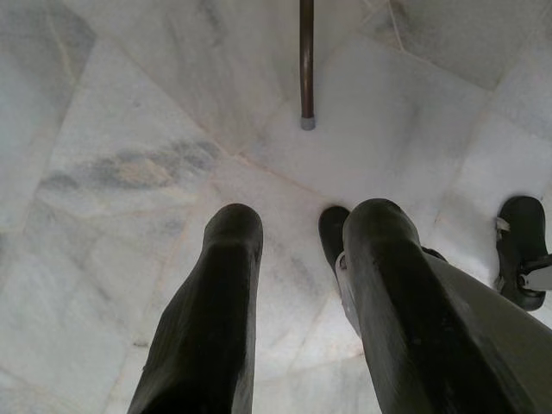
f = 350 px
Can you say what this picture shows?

Looking down past two dark gripper fingers, it shows a pale, veined stone floor with someone's dark footwear at the right and a thin brown pole with a grey tip at the top.

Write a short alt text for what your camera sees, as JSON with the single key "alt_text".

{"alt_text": "Two dark gripper fingers above a pale marble floor, with dark shoes and a thin brown pole in view"}

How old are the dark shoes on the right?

Can't tell from a photo.

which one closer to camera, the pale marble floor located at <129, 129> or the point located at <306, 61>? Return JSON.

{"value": "point located at <306, 61>"}

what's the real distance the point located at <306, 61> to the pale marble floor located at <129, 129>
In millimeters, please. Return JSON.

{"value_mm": 319}

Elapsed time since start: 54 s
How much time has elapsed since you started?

54 s

